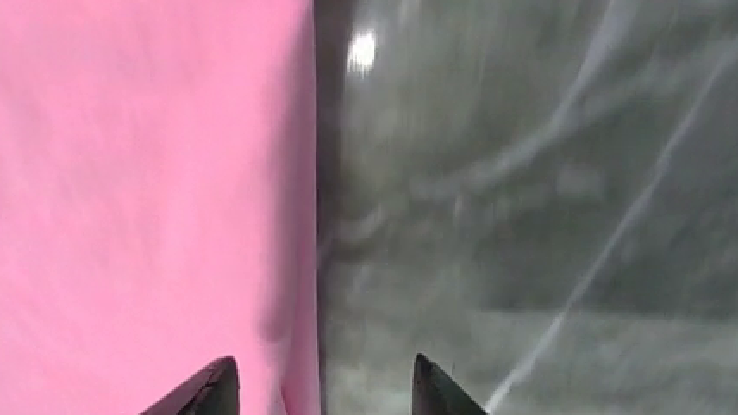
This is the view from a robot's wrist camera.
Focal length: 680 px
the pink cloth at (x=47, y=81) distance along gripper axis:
4 cm
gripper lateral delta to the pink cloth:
6 cm to the left
